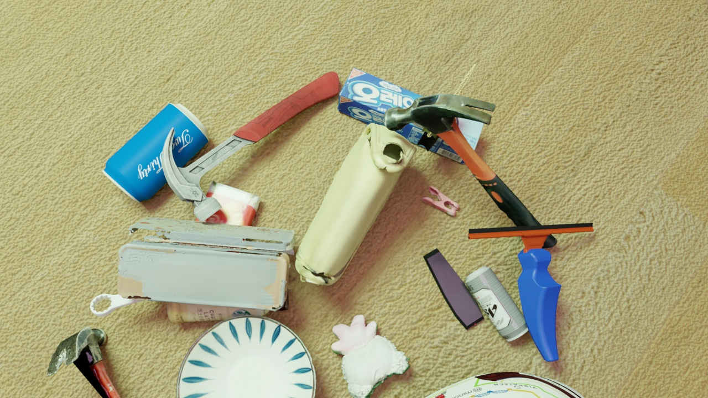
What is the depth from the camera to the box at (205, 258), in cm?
68.1
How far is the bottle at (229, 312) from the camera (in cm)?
71.4
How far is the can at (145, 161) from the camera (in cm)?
75.0
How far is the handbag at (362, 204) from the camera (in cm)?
70.5
